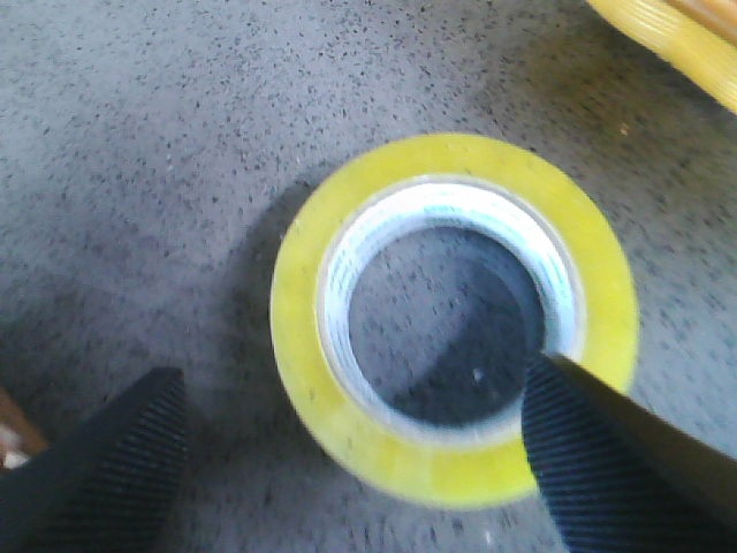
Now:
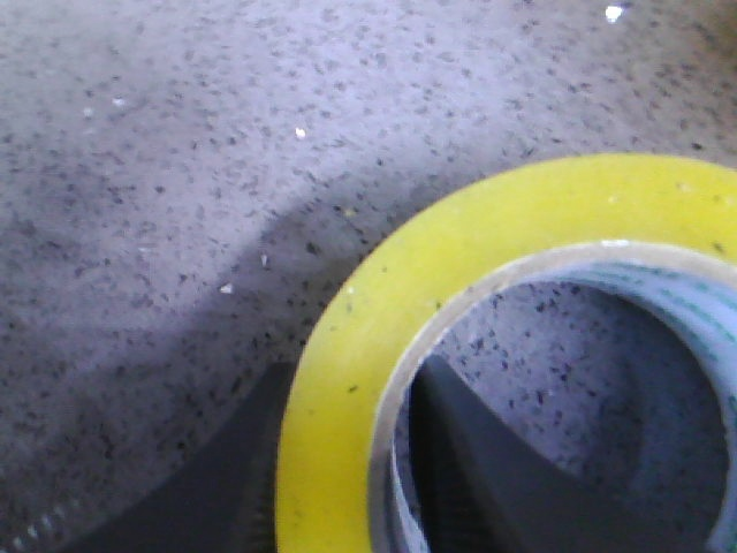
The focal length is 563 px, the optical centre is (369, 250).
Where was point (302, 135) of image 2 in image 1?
[300, 160]
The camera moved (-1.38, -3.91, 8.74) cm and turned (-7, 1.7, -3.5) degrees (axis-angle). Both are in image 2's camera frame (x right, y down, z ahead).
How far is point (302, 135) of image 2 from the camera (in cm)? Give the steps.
In image 1: (300, 160)
Lens distortion: small
With the camera's turn undone = (300, 160) rotated by (7, -1.7, 3.5) degrees = (289, 82)
Shift in y = 82 - 135 = -53 px
Pixels from centre = 82 - 250 = -168 px
Depth = (focal length * move down - pixels from centre * move ahead) / shift = (563 * (-3.91) - (-168) * 8.74) / (-53) = (-2201.33 - (-1468.32)) / (-53) = -733.01 / (-53) = 13.8 cm
